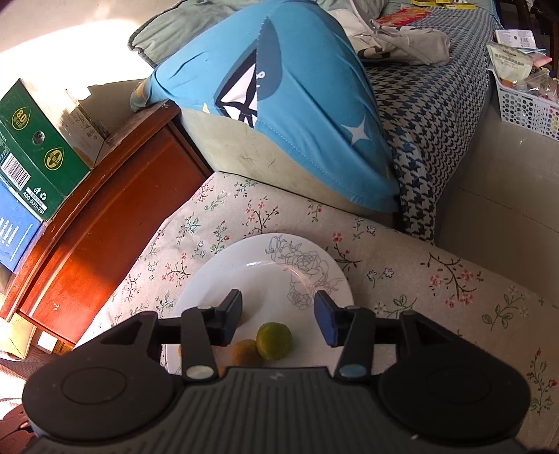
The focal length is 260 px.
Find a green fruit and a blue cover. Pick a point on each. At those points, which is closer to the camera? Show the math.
Green fruit: at (274, 339), depth ≈ 19.2 cm
Blue cover: at (280, 68), depth ≈ 16.7 cm
Comparison: 16.7 < 19.2
Closer: blue cover
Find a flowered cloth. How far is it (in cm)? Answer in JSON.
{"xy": [393, 271], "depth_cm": 20.7}
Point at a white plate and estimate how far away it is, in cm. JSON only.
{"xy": [278, 271], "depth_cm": 25.9}
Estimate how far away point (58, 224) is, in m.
0.290
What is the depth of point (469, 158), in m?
0.613
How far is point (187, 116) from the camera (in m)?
0.357
